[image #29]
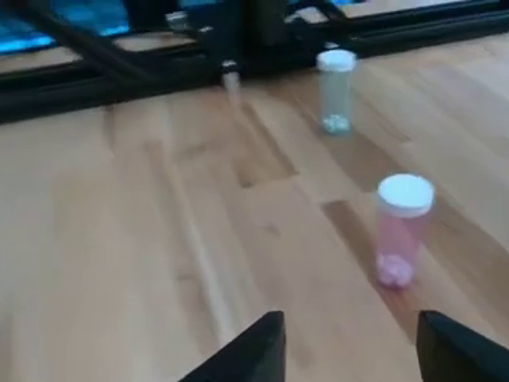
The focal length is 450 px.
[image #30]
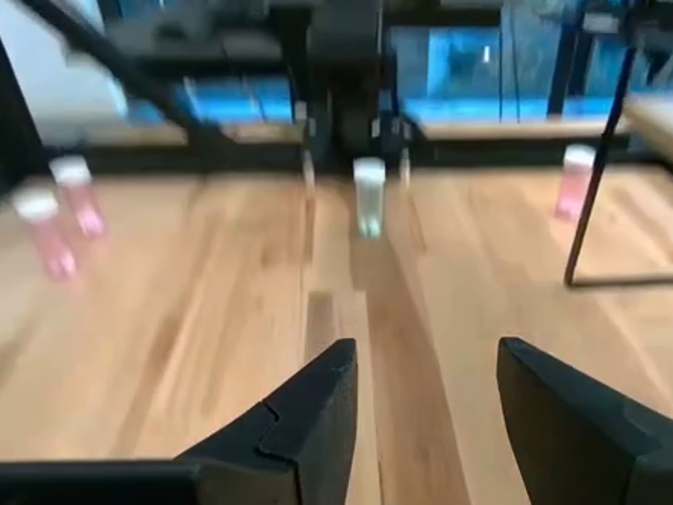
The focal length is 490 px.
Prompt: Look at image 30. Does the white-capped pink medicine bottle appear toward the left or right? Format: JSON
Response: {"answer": "right"}

